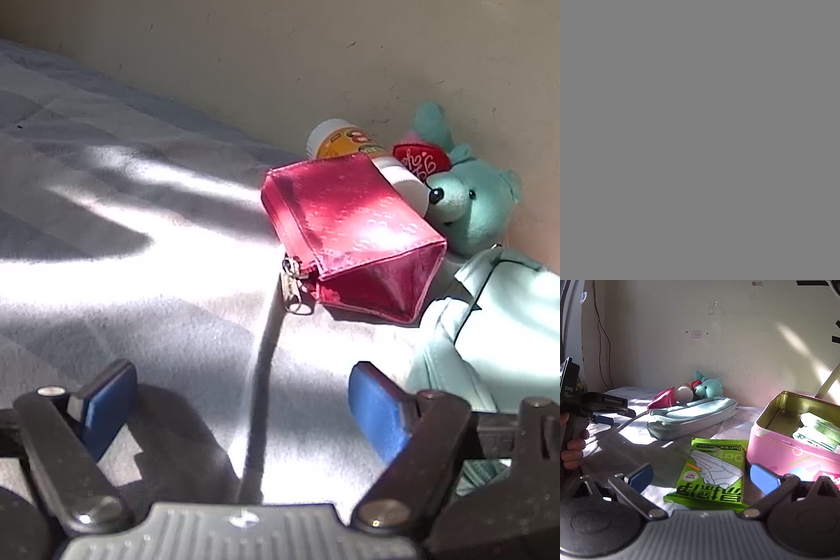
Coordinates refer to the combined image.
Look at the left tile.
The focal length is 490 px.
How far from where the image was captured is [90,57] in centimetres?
39.2

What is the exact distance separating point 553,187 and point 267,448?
351 millimetres

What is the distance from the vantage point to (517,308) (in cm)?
28.5

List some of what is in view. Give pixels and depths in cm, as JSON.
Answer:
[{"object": "red pouch", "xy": [351, 235], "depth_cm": 23.6}, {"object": "teal teddy bear", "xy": [474, 202], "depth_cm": 33.2}, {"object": "yellow bottle", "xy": [344, 140], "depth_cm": 33.8}, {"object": "wall", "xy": [318, 1], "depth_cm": 33.5}, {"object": "pale blue pencil case", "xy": [512, 339], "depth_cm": 24.8}]

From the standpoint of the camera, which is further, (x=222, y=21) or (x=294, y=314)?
(x=222, y=21)

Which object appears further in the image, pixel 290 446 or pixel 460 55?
pixel 460 55

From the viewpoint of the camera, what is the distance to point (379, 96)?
14.49 inches

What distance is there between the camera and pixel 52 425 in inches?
3.22

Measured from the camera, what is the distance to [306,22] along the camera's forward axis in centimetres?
34.7

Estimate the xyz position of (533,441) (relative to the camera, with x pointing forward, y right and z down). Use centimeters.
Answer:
(7.6, 4.6, 2.9)

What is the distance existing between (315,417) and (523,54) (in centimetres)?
32.4

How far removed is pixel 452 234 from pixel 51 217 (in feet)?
0.896

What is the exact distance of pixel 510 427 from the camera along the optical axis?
0.088 m

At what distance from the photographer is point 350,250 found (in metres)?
0.228

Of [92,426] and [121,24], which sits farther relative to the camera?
[121,24]

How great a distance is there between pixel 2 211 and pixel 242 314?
0.407ft

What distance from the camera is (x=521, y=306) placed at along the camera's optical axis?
0.941ft

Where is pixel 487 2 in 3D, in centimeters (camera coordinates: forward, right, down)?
(30.6, 16.6, -21.0)
